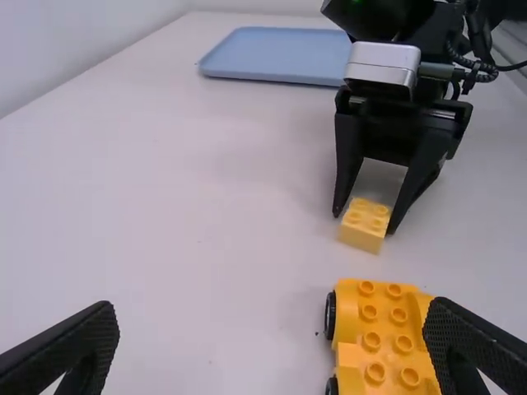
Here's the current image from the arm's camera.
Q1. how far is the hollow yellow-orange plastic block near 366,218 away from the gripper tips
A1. My estimate: 16.0cm.

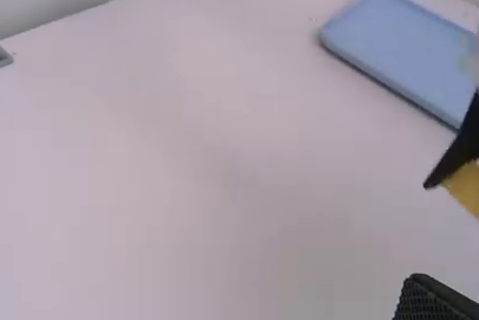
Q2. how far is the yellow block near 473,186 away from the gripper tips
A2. My estimate: 19.1cm.

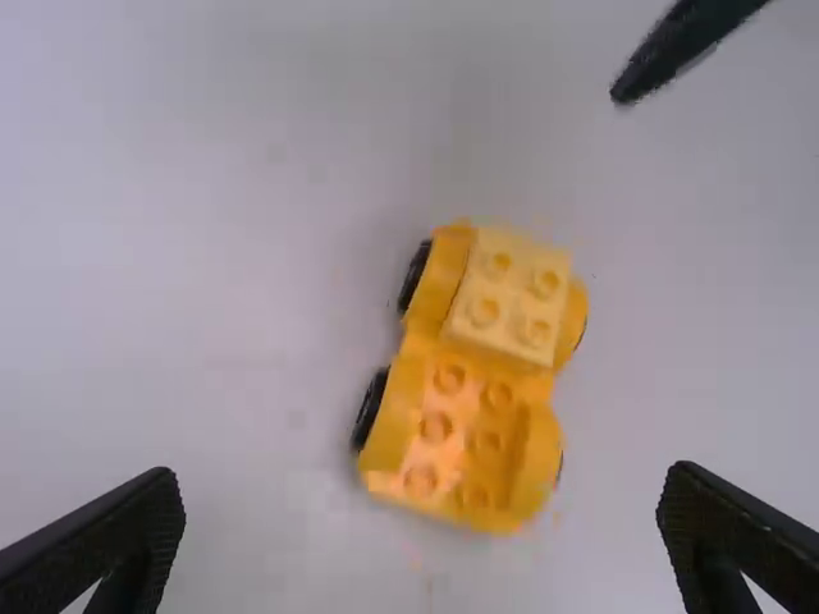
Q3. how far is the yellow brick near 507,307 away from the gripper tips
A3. My estimate: 6.8cm.

